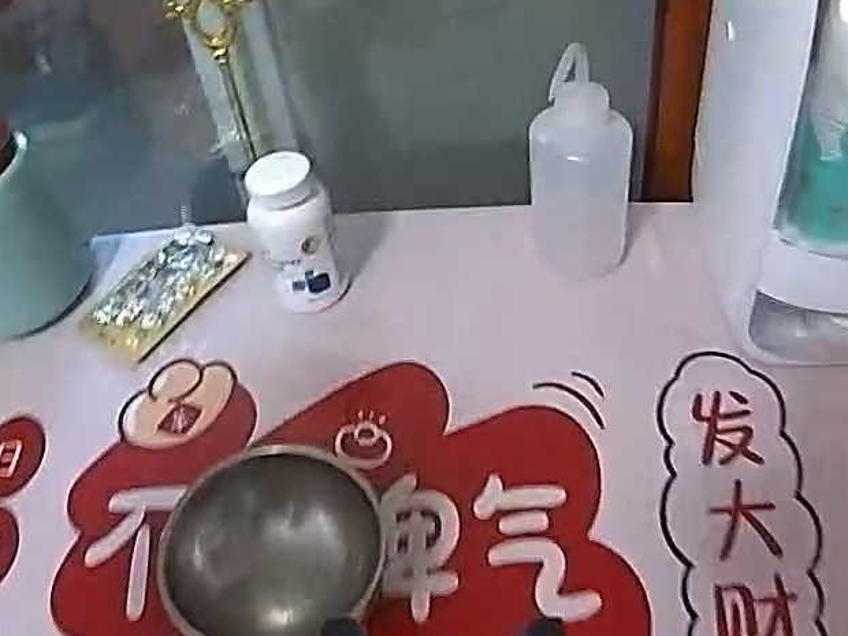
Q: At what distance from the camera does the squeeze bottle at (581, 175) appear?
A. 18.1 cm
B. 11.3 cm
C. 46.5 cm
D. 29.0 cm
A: C
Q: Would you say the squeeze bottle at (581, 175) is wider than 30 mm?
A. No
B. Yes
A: B
